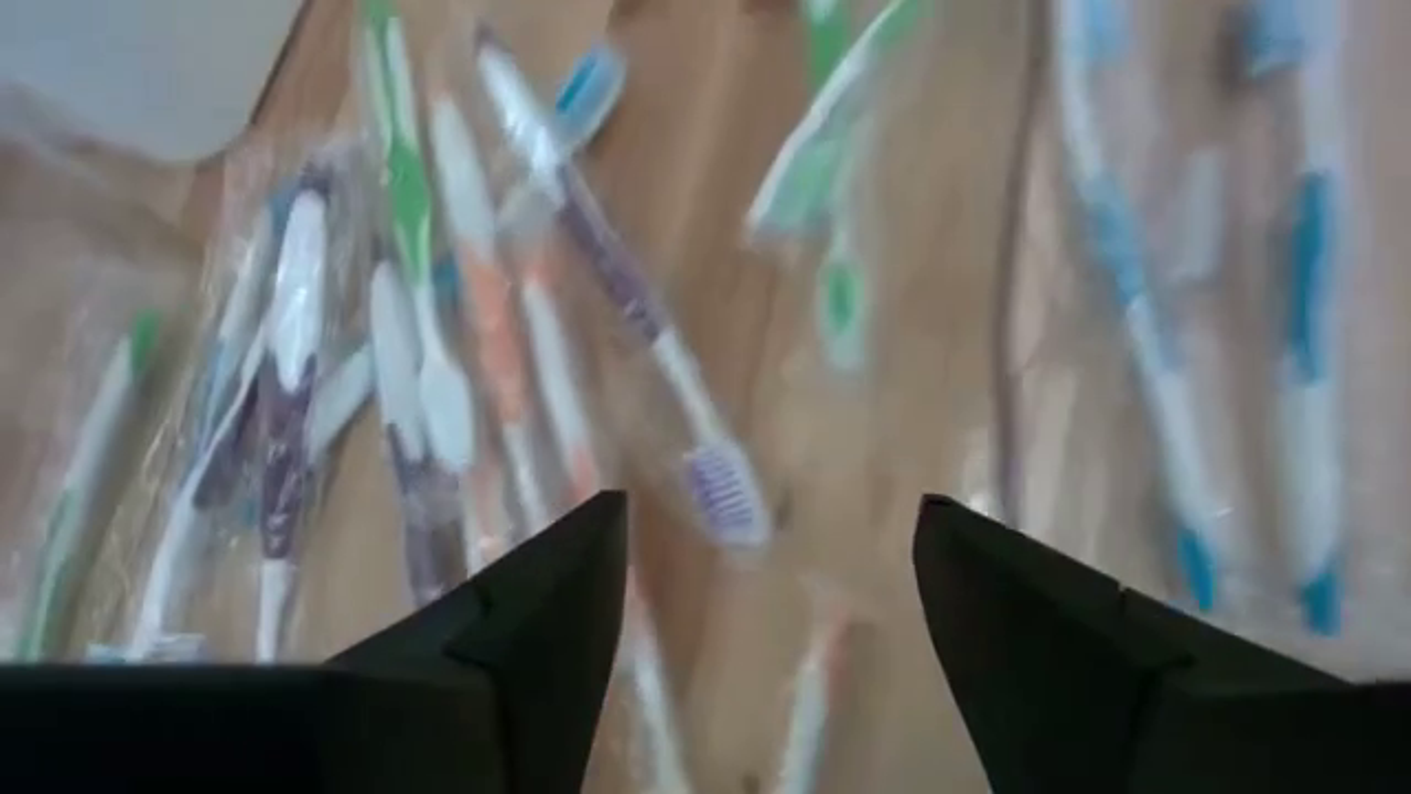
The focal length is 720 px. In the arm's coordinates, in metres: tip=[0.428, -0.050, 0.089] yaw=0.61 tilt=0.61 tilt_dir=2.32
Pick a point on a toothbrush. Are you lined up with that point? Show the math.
Toothbrush: at (111, 409)
Going straight down, the gripper lands at: (777, 546)
Error right in the image ≈ -0.208 m
Error up in the image ≈ 0.043 m
Image right, in the arm's axes = (cos(yaw), sin(yaw)) = (cos(0.61), sin(0.61)) = (0.820, 0.573)
Image up, in the arm's axes = (-sin(yaw), cos(yaw)) = (-0.573, 0.820)
Move = error right × image right + error up × image up = -0.208 × (0.820, 0.573) + 0.043 × (-0.573, 0.820) = (-0.195, -0.084) m
Goal = tip + move = (0.428, -0.050) + (-0.195, -0.084) = (0.233, -0.134) m
Length of the move = √((-0.195)² + (-0.084)²) = 0.212 m
Lined up (within 0.02 m)? 0.212 ≥ 0.02, so no
